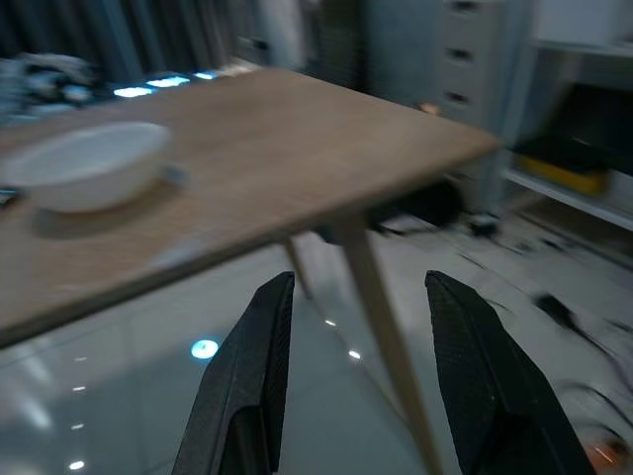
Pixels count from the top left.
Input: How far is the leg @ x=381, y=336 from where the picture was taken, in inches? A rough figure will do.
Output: 24 in
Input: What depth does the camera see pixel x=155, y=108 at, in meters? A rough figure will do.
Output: 0.83 m
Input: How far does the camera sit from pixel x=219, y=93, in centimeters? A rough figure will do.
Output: 86 cm
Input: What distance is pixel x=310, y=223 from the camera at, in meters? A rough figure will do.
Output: 0.39 m
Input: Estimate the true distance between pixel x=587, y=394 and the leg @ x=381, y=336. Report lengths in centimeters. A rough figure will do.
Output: 61 cm
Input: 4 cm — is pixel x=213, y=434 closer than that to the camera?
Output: Nope
